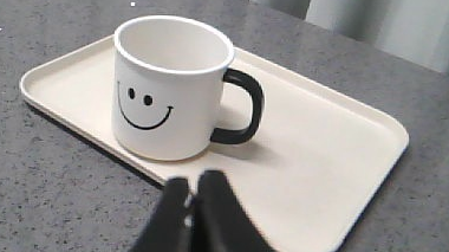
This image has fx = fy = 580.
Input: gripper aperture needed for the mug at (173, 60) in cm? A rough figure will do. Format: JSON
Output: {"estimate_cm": 11}
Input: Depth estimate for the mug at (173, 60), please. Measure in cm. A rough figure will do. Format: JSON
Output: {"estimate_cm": 50}
